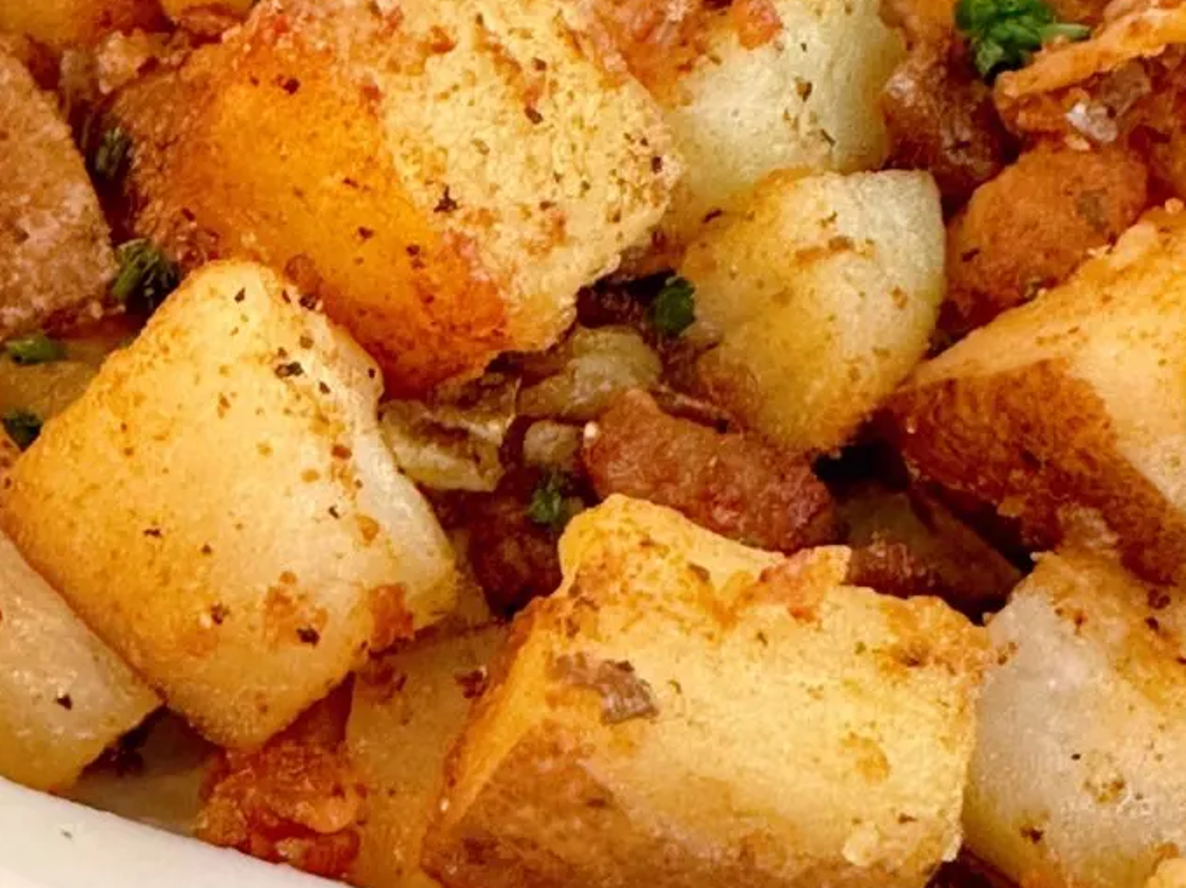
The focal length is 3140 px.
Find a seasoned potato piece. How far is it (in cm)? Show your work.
Location: (709, 760)
Edges: (448, 782), (972, 733)
Size in pixels = √((972 - 448)² + (782 - 733)²) = 526 px
Real size ≈ 2.8 cm
Distance from the camera = focal length × real size / size in pixels = 3140 × 2.8 / 526 = 16.7 cm
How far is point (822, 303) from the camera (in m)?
0.188
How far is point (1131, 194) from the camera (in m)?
0.192
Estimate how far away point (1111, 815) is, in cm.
17.5
